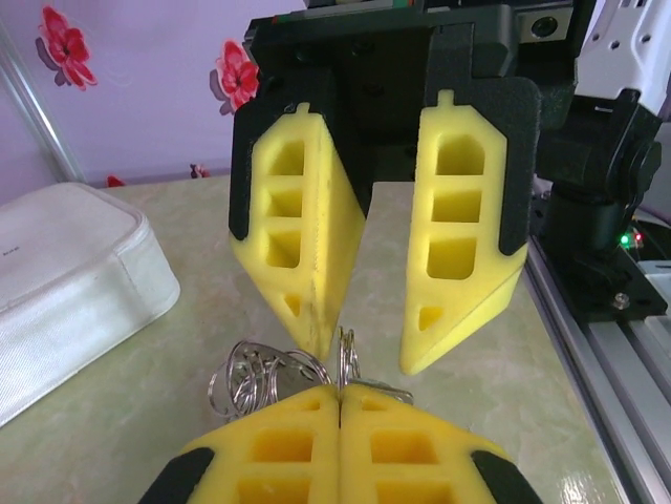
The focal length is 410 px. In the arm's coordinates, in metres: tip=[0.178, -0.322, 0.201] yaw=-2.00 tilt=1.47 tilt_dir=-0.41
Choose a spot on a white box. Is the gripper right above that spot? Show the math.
White box: at (87, 277)
Where the gripper would land: below the picture
Offset right in the picture ≈ -0.238 m
Offset up in the picture ≈ 0.209 m
Picture right, in the arm's axes = (cos(yaw), sin(yaw)) = (cos(-2.00), sin(-2.00)) = (-0.416, -0.909)
Picture up, in the arm's axes = (-sin(yaw), cos(yaw)) = (0.909, -0.416)
Move = offset right * picture right + offset up * picture up = -0.238 * (-0.416, -0.909) + 0.209 * (0.909, -0.416) = (0.289, 0.129) m
Goal = tip + move = (0.178, -0.322) + (0.289, 0.129) = (0.467, -0.193) m
Distance to move = sqrt(0.289^2 + 0.129^2) = 0.316 m
Lined up (within 0.02 m)? 0.316 >= 0.02, so no
